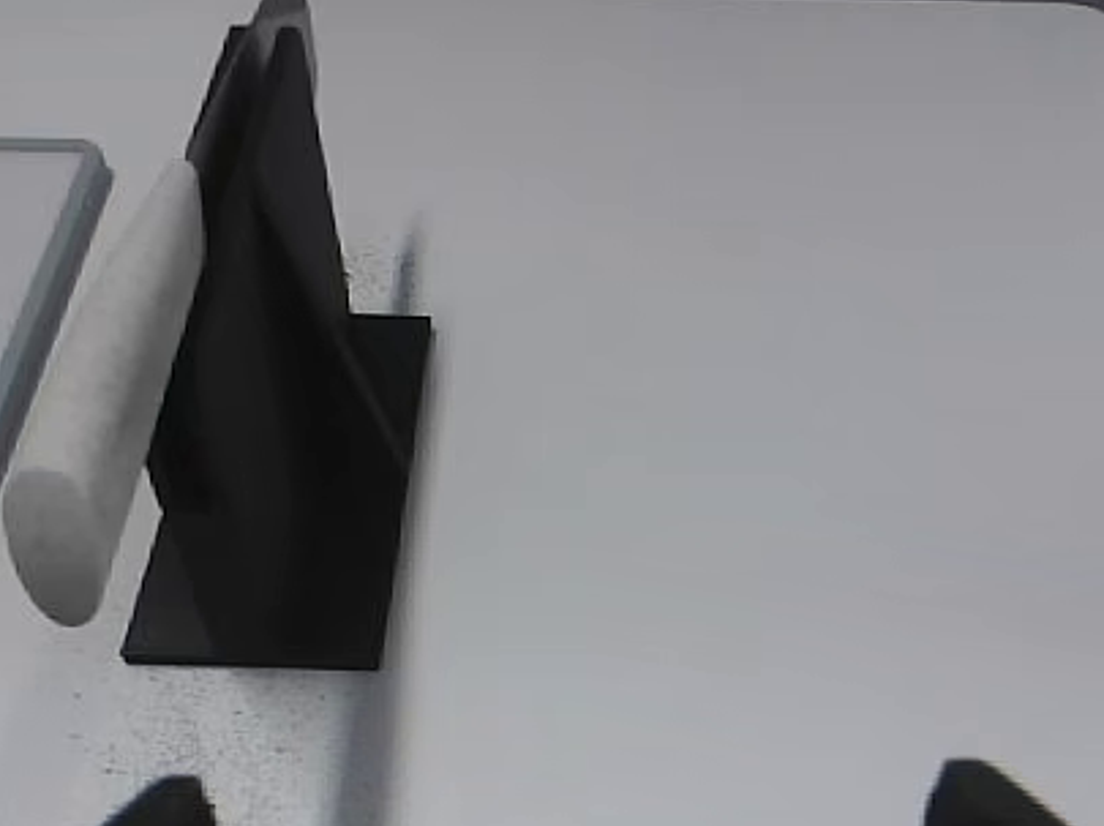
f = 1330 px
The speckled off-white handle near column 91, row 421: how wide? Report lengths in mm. The real-world width of the speckled off-white handle near column 91, row 421 is close to 23 mm.
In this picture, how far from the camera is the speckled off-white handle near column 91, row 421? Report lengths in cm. The distance between the lens and the speckled off-white handle near column 91, row 421 is 26.0 cm.
